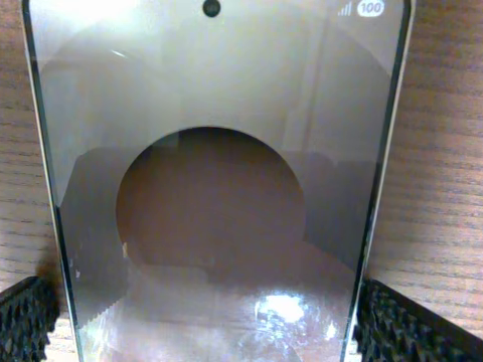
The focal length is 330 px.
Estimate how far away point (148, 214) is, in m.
0.080
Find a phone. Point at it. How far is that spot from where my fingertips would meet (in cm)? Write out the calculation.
Where the fingertips would meet: at (207, 297), depth ≈ 9.5 cm
Phone: at (215, 102), depth ≈ 7.0 cm
Forward = object depth − fingertip depth = 7.0 − 9.5 = -2.5 cm
Right of the fingertips ≈ 0.2 cm
Down from the fingertips ≈ -5.1 cm
Distance = √(forward² + right² + down²) = √((-2.5)² + 0.2² + (-5.1)²) = 5.7 cm
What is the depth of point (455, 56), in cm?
7.4
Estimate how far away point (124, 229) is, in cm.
8.2
